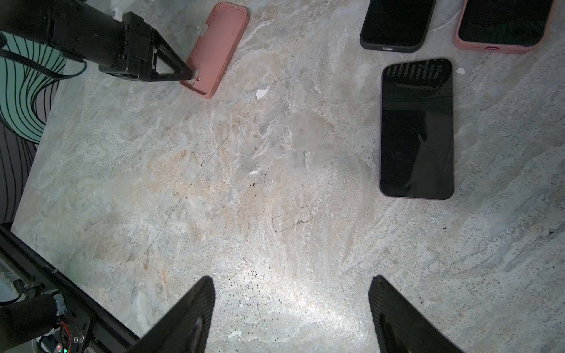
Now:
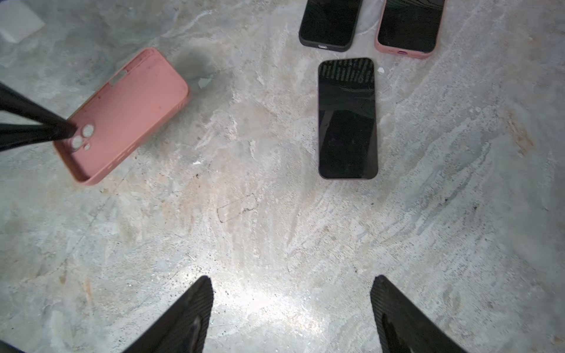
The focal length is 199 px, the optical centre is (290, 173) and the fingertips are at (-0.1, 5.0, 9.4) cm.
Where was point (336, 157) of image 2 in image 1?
[401, 173]
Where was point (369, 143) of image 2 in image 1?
[443, 159]
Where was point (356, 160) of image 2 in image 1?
[425, 177]
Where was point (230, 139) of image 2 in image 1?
[285, 150]
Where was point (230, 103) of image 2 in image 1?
[286, 113]
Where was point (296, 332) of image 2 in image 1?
out of view
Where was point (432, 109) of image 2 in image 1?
[534, 117]
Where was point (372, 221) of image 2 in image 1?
[444, 249]
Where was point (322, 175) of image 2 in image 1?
[383, 191]
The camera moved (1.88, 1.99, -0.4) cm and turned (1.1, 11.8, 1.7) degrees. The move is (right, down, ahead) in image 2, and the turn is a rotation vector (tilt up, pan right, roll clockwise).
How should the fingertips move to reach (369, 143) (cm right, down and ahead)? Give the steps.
Match in image 1: (443, 159)
Lens distortion: small, but non-square pixels can throw off triangulation
Estimated depth ≈ 24.3 cm
Right of the camera ≈ 9.6 cm
Down from the camera ≈ -3.4 cm
Offset = (right, down, depth) - fingertips = (9.6, -3.4, 24.3) - (-0.1, 5.0, 9.4) = (9.7, -8.4, 14.9) cm
Between the fingers? no
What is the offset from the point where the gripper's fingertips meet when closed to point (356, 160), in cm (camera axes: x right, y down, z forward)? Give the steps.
Match in image 1: (425, 177)
Lens distortion: small
Without the rotation = (425, 177) rotated by (-1.1, -11.8, -1.7) degrees = (372, 177)
Parallax in y = 177 - 160 = 17 px
Pixels from centre = 177 - 173 = 4 px
Depth = (focal length * move down - pixels from centre * move ahead) / parallax = (199 * 1.99 - 4 * (-0.4)) / 17 = (396.01 - (-1.6)) / 17 = 397.61 / 17 = 23.4 cm
Right of the camera = (x - centre x) * depth / focal length = (356 - 290) * 23.4 / 199 = 7.8 cm
Down from the camera = (y - centre y) * depth / focal length = (160 - 173) * 23.4 / 199 = -1.5 cm
Offset = (right, down, depth) - fingertips = (7.8, -1.5, 23.4) - (-0.1, 5.0, 9.4) = (7.9, -6.5, 14.0) cm
Between the fingers? no
